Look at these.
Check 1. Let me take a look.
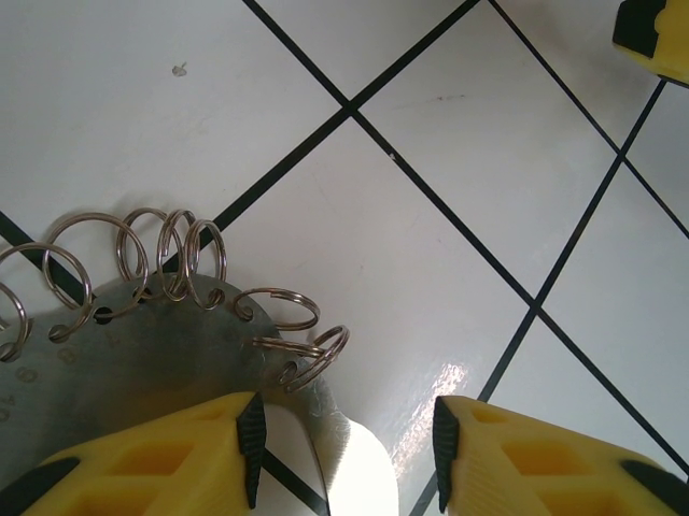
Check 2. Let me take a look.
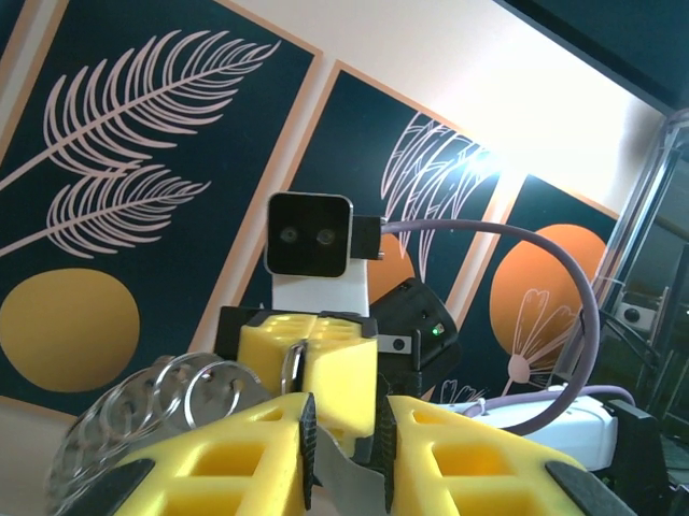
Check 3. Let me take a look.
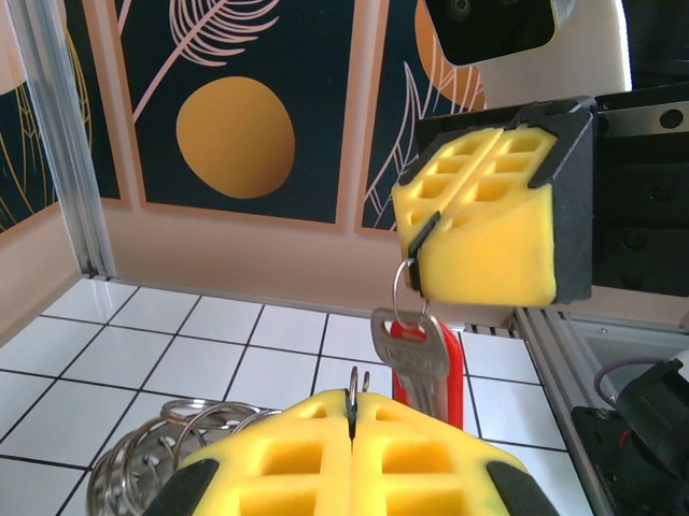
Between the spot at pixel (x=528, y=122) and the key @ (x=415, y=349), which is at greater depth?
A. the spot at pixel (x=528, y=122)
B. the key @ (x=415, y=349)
A
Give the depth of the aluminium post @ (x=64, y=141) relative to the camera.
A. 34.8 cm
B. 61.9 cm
B
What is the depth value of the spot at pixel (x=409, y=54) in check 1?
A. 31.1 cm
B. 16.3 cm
B
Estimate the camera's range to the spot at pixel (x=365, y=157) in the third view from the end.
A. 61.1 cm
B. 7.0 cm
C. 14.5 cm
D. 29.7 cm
C
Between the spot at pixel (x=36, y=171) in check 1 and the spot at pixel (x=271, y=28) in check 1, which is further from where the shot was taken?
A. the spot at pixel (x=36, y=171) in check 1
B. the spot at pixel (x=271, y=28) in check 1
B
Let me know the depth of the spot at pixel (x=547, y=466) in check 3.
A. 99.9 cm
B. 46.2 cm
B
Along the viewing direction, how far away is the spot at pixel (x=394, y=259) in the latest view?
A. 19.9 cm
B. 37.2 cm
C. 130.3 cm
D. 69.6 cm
D
